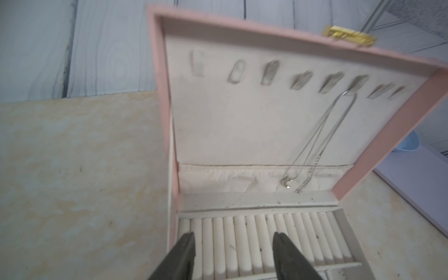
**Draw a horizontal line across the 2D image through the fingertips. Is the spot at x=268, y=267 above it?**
No.

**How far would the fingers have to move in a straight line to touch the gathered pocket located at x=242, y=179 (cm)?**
10.4 centimeters.

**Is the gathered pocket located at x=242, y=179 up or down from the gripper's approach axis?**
Down.

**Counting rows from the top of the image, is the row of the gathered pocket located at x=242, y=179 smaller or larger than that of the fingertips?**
Smaller.

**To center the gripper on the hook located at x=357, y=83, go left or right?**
Right.

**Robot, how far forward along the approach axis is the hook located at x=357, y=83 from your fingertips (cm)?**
7.7 centimeters.

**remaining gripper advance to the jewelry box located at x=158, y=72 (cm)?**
4.4 centimeters.

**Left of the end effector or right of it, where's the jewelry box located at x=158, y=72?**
Left.

